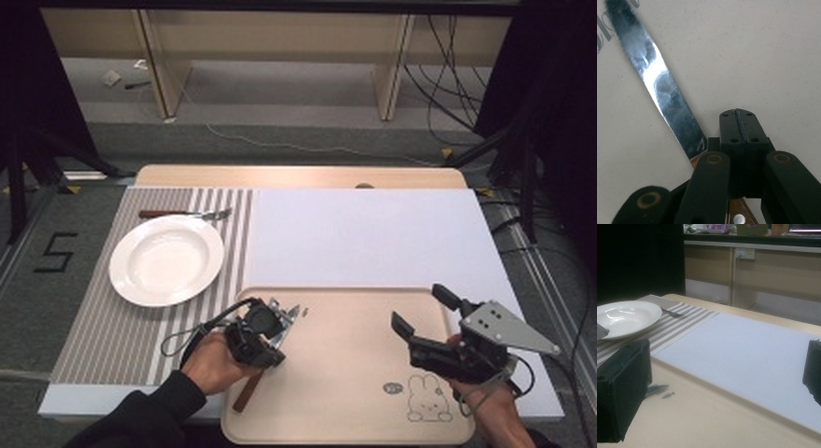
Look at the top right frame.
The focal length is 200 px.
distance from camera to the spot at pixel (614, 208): 10.5 cm
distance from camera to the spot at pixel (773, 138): 11.6 cm
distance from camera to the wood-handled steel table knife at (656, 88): 11.2 cm
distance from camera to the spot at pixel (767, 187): 7.3 cm
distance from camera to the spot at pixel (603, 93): 10.9 cm
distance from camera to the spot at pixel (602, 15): 11.3 cm
